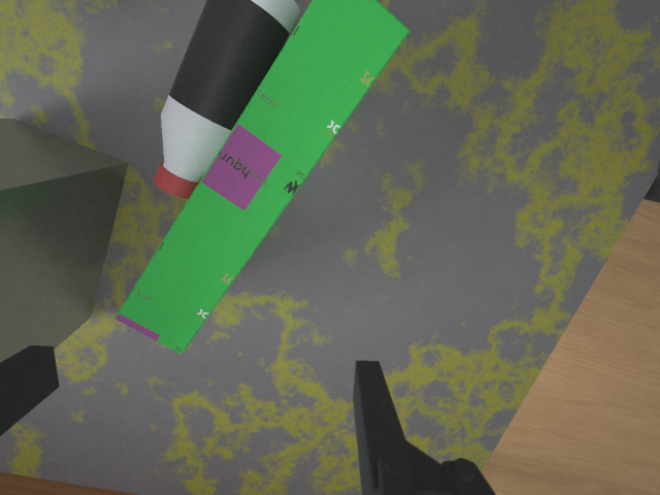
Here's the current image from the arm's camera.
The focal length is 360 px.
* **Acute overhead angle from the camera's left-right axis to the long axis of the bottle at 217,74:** 60 degrees
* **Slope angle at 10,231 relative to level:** 90 degrees
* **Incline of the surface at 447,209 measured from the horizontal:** 0 degrees
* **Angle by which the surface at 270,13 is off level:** 35 degrees
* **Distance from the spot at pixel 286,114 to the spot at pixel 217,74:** 7.9 cm
